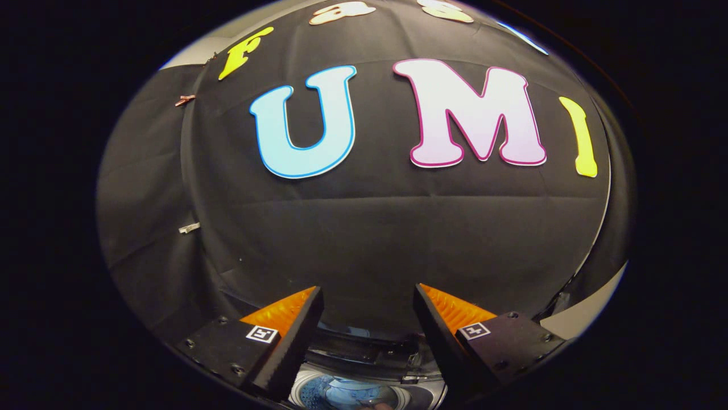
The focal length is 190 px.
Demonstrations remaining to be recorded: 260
Is it more than 28 inches from the camera to the spot at (x=369, y=240)?
Answer:
No
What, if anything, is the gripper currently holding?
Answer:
The gripper is not holding anything, as its fingers are open with nothing between them.
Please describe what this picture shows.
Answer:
The picture shows a fisheye view of colorful letters on a black backdrop, with the two fingers of a gripper visible at the bottom.
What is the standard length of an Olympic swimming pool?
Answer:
50 metres
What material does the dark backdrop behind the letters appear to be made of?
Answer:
The backdrop appears to be made of fabric.
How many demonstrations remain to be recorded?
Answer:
260 demonstrations
